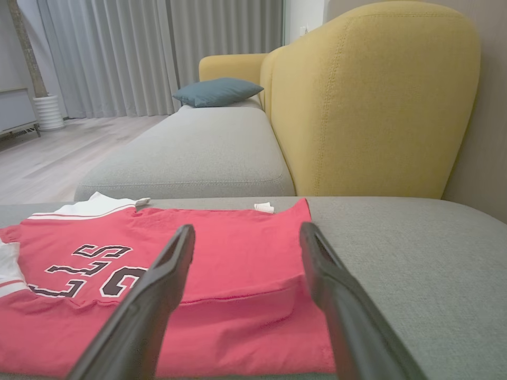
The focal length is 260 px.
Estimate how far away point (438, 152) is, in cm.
51.3
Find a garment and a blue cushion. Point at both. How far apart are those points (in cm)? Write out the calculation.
Garment: pixel (9, 307), depth: about 22.3 cm
Blue cushion: pixel (216, 93), depth: about 160.7 cm
Offset across the image: about 81.9 cm
Depth offset = 160.7 - 22.3 = 138.4 cm
Total distance = sqrt(offset across the image^2 + depth offset^2) = sqrt(81.9^2 + 138.4^2) = 160.8 cm
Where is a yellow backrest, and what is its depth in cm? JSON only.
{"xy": [376, 75], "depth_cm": 45.2}
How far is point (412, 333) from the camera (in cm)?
21.0
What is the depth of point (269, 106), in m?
1.528
